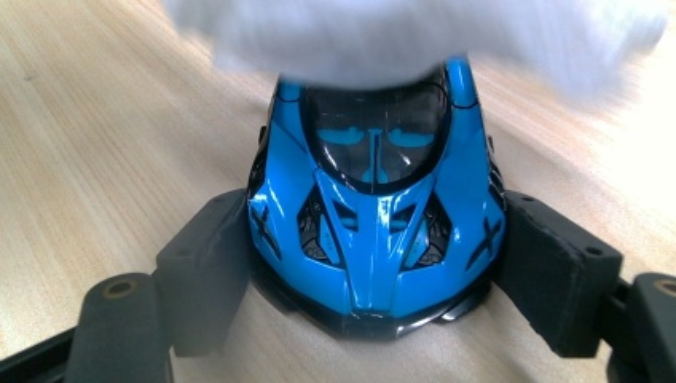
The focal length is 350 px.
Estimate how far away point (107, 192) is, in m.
0.118
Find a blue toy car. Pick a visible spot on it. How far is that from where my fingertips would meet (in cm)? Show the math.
Where the fingertips would meet: pixel (364, 211), depth ~ 11.2 cm
Blue toy car: pixel (377, 195), depth ~ 7.8 cm
Ahead = object depth - fingertip depth = 7.8 - 11.2 = -3.4 cm
Right of the fingertips ~ 0.0 cm
Down from the fingertips ~ -0.6 cm
Distance = sqrt(ahead**2 + right**2 + down**2) = sqrt((-3.4)**2 + 0.0**2 + (-0.6)**2) = 3.5 cm
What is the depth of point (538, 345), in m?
0.094
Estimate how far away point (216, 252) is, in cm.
6.8
